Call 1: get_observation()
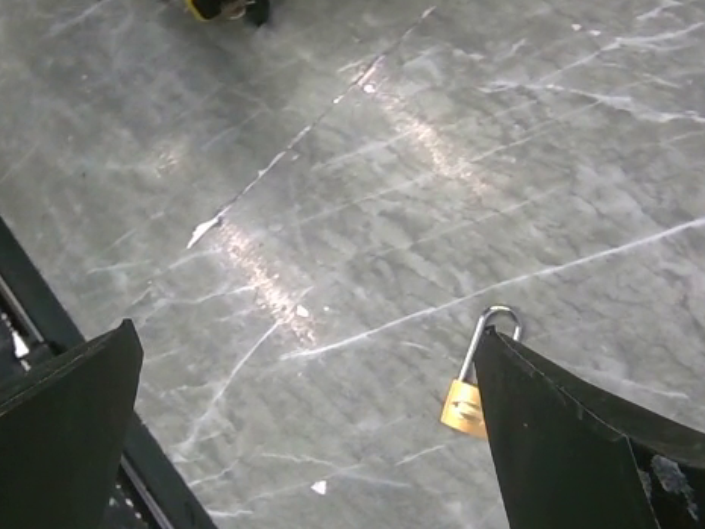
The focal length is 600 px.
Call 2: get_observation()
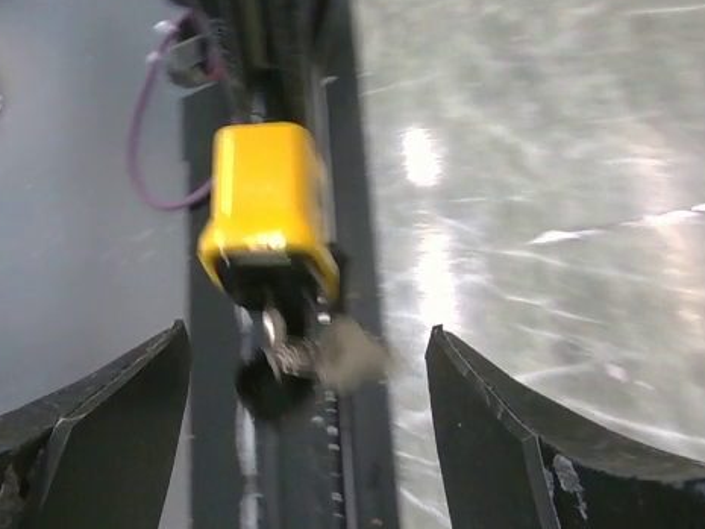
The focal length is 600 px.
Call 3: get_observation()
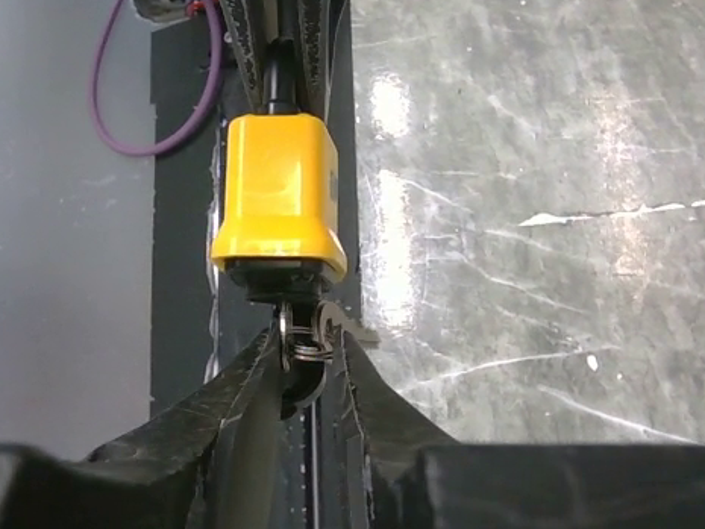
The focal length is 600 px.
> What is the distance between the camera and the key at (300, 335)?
149 millimetres
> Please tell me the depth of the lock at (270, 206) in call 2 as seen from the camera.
135 millimetres
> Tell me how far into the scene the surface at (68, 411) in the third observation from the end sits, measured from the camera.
108 millimetres
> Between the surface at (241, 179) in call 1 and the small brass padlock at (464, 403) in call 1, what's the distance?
194 millimetres
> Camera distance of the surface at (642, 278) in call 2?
346 millimetres
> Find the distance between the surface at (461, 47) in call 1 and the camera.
354 millimetres
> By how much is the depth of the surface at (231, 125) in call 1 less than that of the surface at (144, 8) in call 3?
100 millimetres
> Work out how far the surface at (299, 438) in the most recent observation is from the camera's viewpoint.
378 millimetres
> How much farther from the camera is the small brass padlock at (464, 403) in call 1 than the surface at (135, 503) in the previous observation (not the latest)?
223 millimetres
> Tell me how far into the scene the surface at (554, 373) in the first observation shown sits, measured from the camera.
112 millimetres
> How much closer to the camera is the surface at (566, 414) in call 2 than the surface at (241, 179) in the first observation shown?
289 millimetres
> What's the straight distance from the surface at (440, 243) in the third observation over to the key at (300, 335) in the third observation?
240 millimetres
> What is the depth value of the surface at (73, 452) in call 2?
83 millimetres
